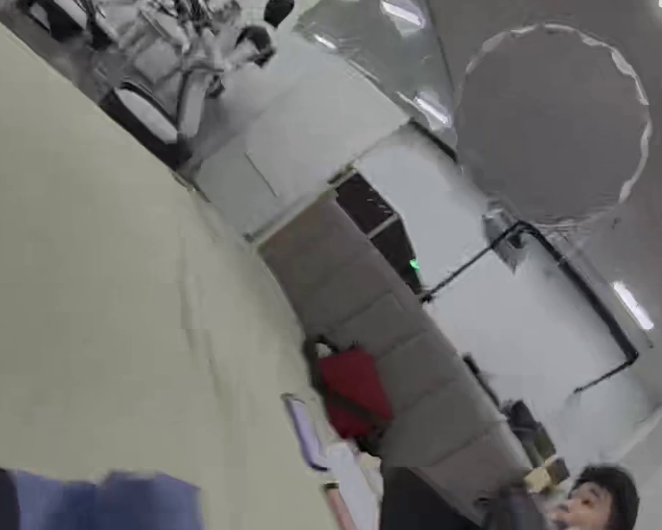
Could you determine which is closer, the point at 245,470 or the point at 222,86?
the point at 245,470

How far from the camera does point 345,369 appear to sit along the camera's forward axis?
41.60 inches

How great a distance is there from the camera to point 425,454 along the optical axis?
3.177ft

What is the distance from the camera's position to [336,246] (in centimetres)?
139.4

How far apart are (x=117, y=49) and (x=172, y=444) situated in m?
4.918

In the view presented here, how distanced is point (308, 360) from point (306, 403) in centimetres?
23.1

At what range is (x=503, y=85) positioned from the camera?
1.553 meters

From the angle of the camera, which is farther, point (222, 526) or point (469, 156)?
point (469, 156)

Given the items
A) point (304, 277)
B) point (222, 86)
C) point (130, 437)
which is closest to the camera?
point (130, 437)

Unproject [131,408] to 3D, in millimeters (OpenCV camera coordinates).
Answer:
(-184, 140, 339)

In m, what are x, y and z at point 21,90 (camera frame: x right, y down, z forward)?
(-0.516, -0.327, 0.528)

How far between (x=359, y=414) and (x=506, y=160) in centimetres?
117.6

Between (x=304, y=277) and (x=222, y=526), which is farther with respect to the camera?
(x=304, y=277)

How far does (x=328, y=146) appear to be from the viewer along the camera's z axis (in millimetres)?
3150

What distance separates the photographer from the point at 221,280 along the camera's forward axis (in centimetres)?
88.7

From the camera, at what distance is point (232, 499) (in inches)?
15.65

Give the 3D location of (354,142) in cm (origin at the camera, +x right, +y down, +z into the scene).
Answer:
(21.3, -93.2, 310.0)

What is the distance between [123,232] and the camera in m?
0.567

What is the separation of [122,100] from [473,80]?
1.958 meters

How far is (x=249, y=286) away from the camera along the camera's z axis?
3.498ft

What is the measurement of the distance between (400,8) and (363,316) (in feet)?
27.170

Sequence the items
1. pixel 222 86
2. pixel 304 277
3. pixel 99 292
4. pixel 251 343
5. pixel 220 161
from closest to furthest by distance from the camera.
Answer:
pixel 99 292 < pixel 251 343 < pixel 304 277 < pixel 222 86 < pixel 220 161

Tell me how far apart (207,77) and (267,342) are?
7.143 ft
